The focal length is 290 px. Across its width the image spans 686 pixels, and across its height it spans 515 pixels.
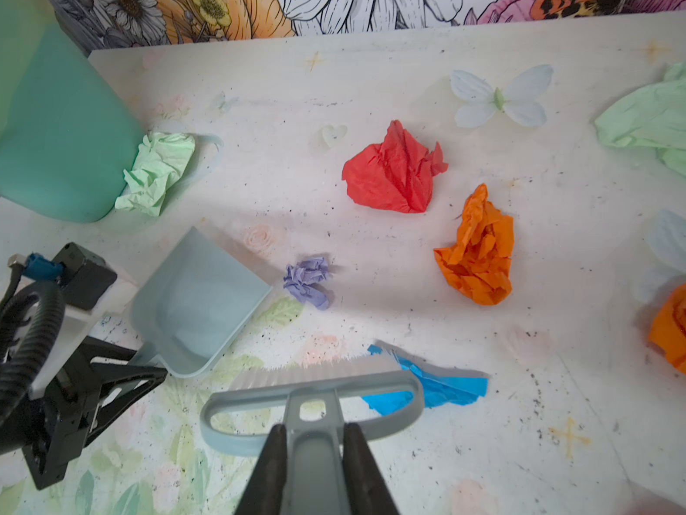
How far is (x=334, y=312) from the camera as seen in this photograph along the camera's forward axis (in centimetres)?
29.4

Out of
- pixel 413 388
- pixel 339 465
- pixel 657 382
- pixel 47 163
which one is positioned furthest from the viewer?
pixel 47 163

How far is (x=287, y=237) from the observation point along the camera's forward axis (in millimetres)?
337

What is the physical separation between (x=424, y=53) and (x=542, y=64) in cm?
13.2

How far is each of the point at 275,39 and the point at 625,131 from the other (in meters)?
0.46

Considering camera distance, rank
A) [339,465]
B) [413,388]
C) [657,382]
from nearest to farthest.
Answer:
[339,465], [413,388], [657,382]

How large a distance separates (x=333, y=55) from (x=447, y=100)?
7.13 inches

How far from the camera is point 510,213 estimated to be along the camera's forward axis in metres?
0.30

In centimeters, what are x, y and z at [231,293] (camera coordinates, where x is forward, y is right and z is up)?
(31.8, -12.6, -3.9)

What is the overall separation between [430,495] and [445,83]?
15.79 inches

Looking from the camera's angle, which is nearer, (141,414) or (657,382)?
(657,382)

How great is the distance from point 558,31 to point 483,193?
25.3 cm

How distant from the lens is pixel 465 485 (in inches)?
8.95

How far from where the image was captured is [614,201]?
29.0 centimetres

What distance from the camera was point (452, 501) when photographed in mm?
225

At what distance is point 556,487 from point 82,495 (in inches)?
17.13

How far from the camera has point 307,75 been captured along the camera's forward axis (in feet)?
1.41

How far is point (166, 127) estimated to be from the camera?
1.475 feet

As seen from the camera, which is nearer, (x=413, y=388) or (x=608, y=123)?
(x=413, y=388)

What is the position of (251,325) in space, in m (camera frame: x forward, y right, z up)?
(0.303, -0.099, -0.070)

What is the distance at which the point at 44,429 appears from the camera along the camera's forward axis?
0.582 feet

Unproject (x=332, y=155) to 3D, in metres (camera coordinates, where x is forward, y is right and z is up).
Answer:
(0.368, -0.015, 0.117)
